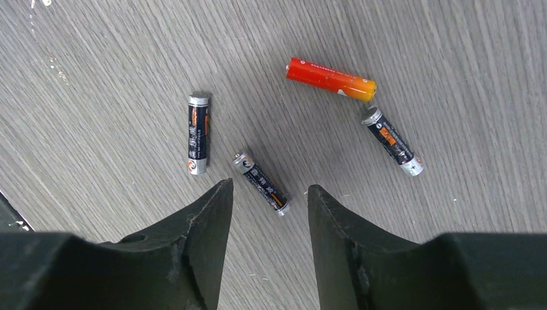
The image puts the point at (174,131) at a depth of 0.156 m.
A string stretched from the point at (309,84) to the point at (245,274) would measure 0.130 m.
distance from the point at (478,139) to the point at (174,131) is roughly 0.164 m
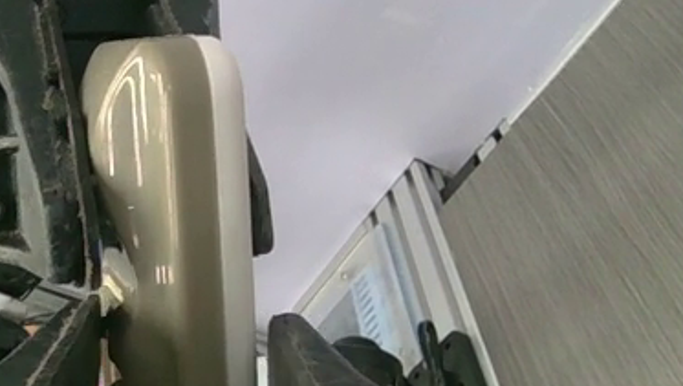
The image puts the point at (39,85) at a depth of 0.136 m.
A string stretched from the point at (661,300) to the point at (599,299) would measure 0.046 m.
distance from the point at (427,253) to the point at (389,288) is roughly 0.057 m
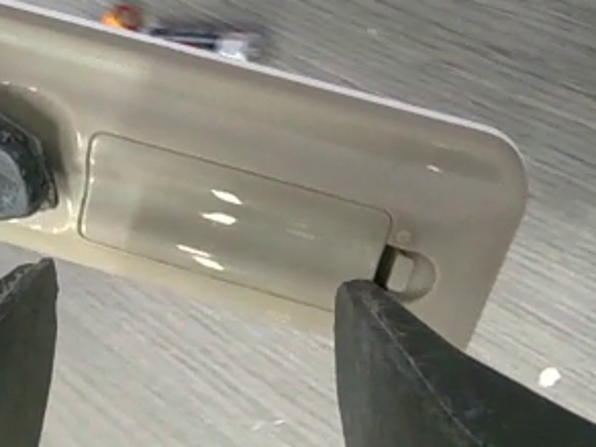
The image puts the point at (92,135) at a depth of 0.154 m.
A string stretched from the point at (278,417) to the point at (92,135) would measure 0.151 m.
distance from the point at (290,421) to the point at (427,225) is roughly 0.140 m
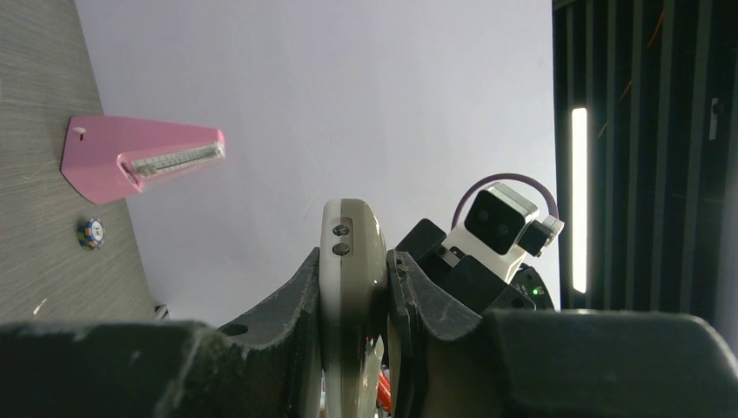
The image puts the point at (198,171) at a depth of 0.723 m.
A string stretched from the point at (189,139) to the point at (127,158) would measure 0.086 m.
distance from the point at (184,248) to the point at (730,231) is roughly 2.303 m
